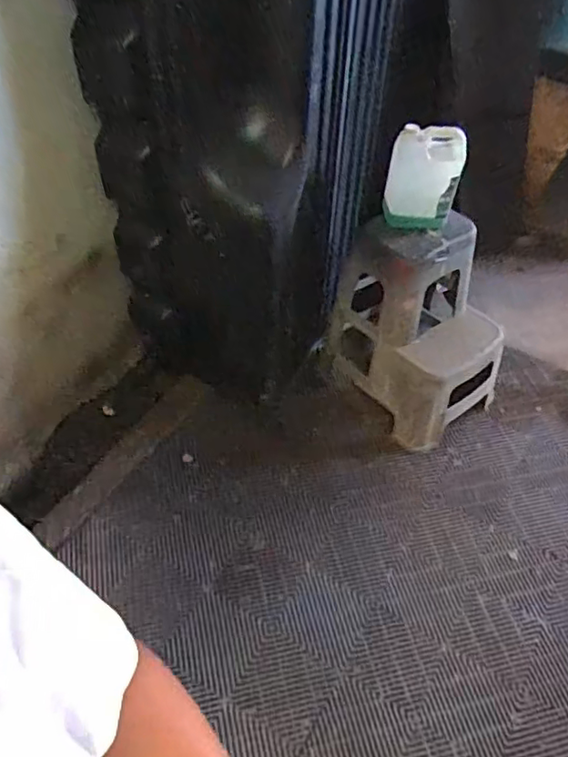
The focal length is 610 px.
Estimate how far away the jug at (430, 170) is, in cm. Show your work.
Endpoints: (430, 126), (430, 230)
Physical size ≈ 30.2 cm
Size in pixels = 230 − 126 = 104 px
Distance = focal length × physical size ÷ size in pixels = 610 × 30.2 ÷ 104 = 177.1 cm
